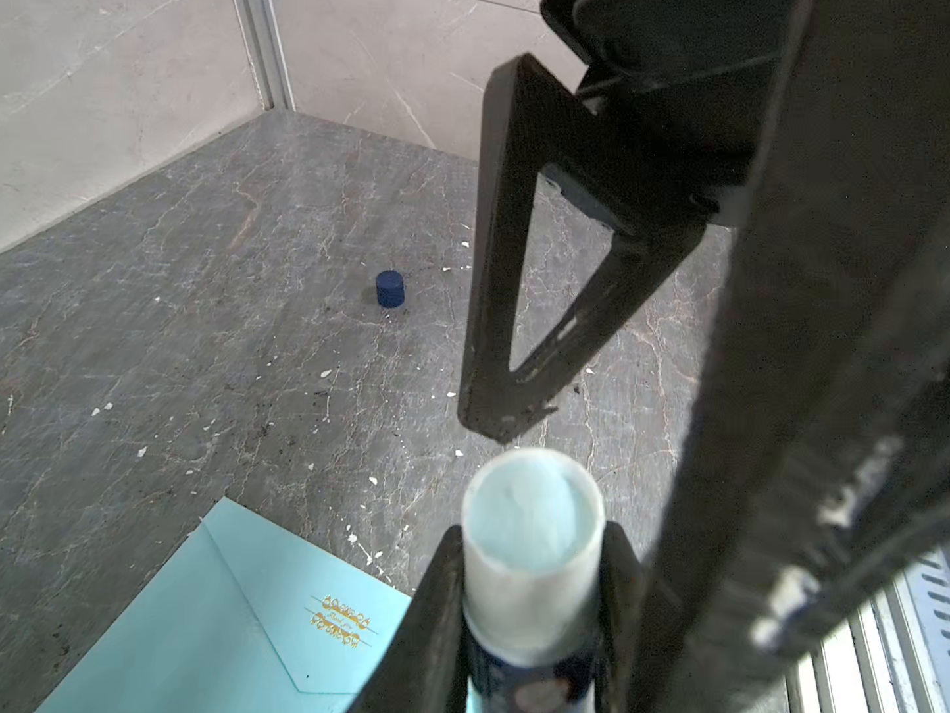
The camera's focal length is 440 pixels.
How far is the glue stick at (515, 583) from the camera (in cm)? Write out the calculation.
Actual size ≈ 2.1 cm
Edge pixels: (464, 583), (598, 583)
Apparent size = 598 - 464 = 134 px
Depth = focal length · actual size / apparent size = 440 · 2.1 / 134 = 6.9 cm
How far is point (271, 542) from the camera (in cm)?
27.5
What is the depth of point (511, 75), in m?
0.092
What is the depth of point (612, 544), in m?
0.083
